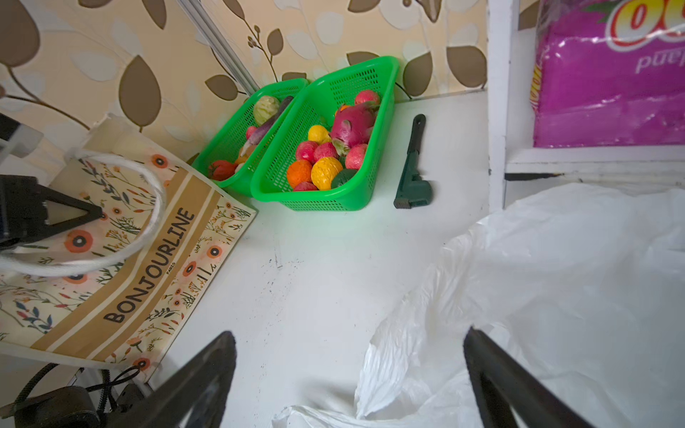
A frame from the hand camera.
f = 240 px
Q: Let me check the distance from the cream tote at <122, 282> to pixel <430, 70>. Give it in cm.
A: 69.9 cm
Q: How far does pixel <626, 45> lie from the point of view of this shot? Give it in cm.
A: 13.4 cm
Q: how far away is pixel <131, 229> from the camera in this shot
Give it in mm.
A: 395 mm
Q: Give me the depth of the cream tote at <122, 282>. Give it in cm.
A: 39.3 cm
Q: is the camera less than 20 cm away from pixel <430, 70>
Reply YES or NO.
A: NO
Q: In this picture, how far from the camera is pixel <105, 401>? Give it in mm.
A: 431 mm
